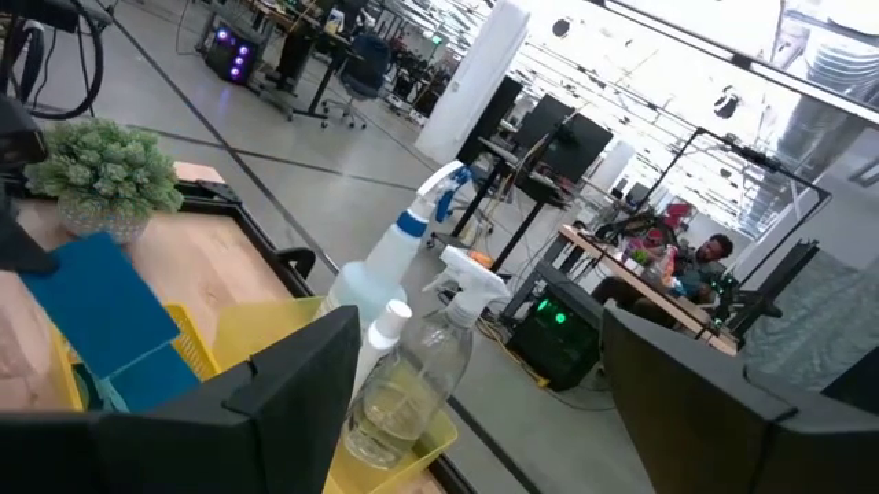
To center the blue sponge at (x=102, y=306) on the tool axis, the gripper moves 26.8 centimetres left and 10.4 centimetres down.
